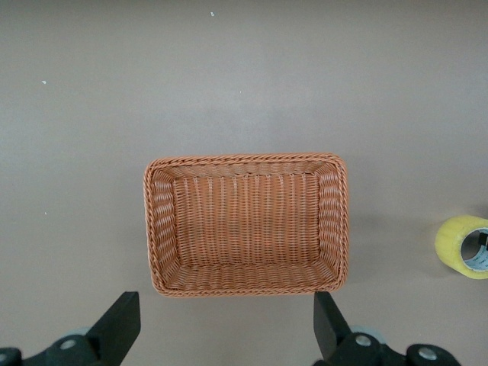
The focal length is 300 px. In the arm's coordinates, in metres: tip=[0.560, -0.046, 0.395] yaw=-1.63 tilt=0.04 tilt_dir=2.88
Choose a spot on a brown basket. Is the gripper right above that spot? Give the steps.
Brown basket: at (241, 224)
Where the gripper would land: (242, 193)
Error right in the image: about -0.004 m
Error up in the image: about -0.058 m
Image right, in the arm's axes = (cos(yaw), sin(yaw)) = (cos(-1.63), sin(-1.63)) = (-0.059, -0.998)
Image up, in the arm's axes = (-sin(yaw), cos(yaw)) = (0.998, -0.059)
Move = error right * image right + error up * image up = -0.004 * (-0.059, -0.998) + (-0.058) * (0.998, -0.059) = (-0.058, 0.007) m
Target = tip + move = (0.560, -0.046) + (-0.058, 0.007) = (0.502, -0.039) m
Length of the move = sqrt((-0.058)^2 + 0.007^2) = 0.058 m
Lined up (within 0.02 m)? 0.058 >= 0.02, so no
